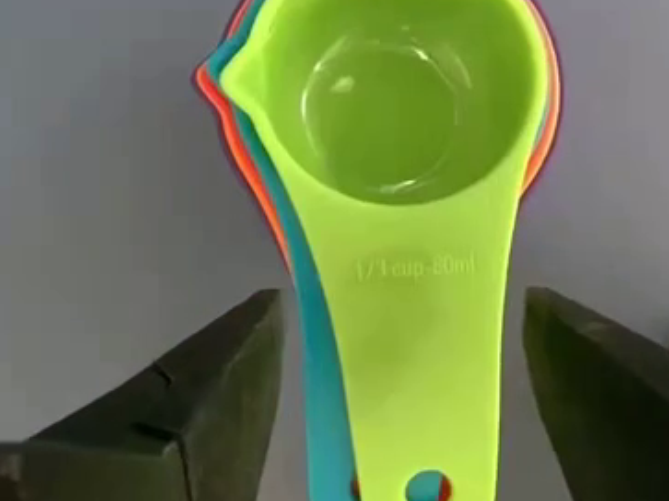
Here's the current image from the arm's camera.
Prompt: How much up or down, in gripper terms, separates the jaws' aim from the green cup at pixel (x=410, y=94)?
Response: up 3.5 centimetres

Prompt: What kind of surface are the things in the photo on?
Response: They are on a plain, smooth grey surface.

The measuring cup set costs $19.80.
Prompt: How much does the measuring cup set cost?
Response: $19.80

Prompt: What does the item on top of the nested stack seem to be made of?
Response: Plastic

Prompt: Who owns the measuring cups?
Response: Can't tell from the photo

